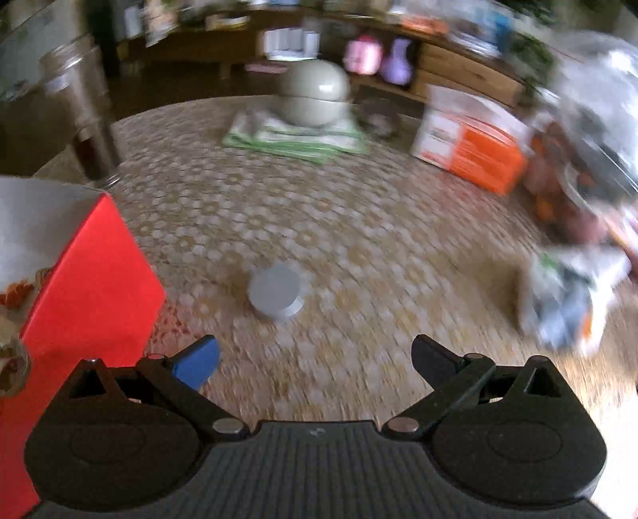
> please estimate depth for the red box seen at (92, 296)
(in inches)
4.9 inches
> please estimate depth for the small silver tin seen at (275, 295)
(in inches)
8.3 inches
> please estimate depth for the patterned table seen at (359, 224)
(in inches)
10.9 inches
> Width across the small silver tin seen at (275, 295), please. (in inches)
1.6 inches
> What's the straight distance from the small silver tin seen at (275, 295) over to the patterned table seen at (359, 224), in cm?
11.2 centimeters
